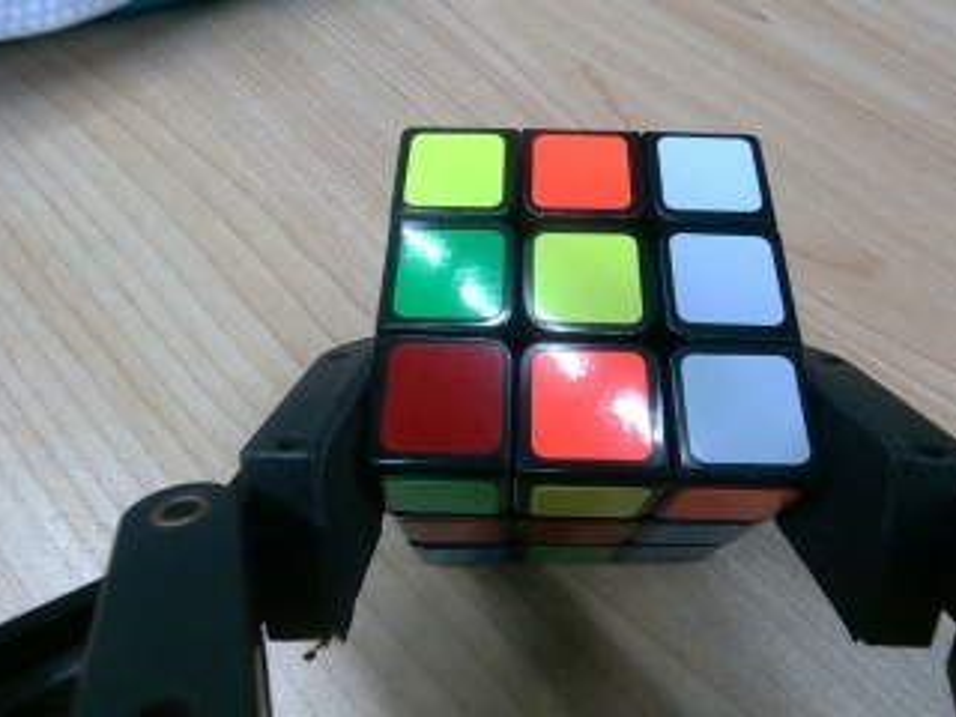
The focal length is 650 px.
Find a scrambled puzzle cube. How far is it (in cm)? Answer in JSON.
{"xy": [593, 437], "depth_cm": 6.8}
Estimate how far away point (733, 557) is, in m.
0.126
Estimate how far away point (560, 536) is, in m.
0.090
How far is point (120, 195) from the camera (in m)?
0.166
